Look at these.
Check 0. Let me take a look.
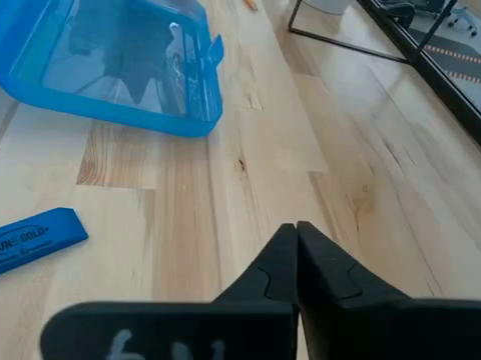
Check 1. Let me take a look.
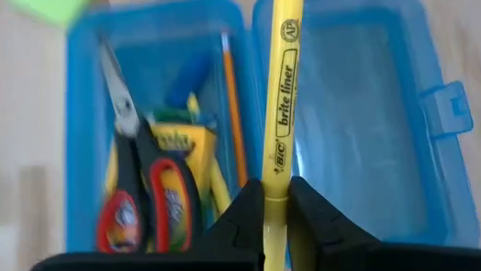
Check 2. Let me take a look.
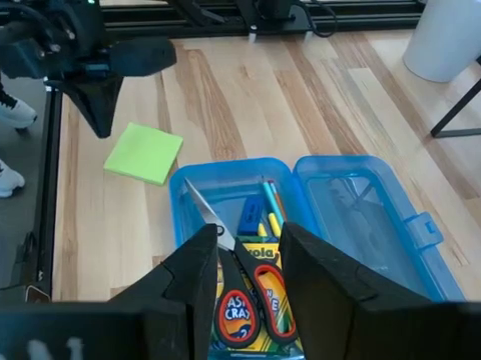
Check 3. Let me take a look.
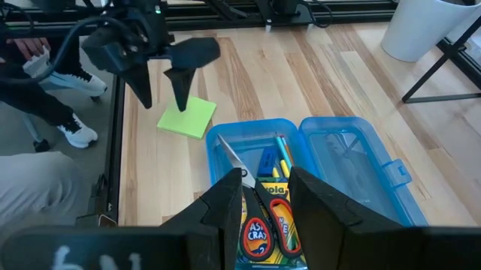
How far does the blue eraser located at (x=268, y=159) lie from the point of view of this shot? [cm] 37 centimeters
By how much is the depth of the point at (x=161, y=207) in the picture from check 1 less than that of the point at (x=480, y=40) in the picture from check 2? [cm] 32 centimeters
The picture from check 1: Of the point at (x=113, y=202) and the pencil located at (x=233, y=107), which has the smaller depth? the point at (x=113, y=202)
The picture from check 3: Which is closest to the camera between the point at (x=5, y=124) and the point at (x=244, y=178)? the point at (x=244, y=178)
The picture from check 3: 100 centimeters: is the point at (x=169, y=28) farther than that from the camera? no
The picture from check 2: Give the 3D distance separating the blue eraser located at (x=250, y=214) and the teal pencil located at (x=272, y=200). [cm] 3 centimeters
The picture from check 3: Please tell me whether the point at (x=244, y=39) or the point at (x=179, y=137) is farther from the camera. the point at (x=244, y=39)
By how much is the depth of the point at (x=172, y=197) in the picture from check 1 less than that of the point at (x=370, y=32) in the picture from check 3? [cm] 43 centimeters
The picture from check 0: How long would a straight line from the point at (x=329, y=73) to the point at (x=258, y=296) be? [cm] 37 centimeters
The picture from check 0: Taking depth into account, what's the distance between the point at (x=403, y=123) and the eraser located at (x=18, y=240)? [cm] 36 centimeters
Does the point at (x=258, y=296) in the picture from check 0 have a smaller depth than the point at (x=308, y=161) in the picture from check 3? yes
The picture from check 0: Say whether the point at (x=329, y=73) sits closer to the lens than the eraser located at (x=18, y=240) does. no
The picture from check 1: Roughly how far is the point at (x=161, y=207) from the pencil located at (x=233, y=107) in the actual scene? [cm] 9 centimeters
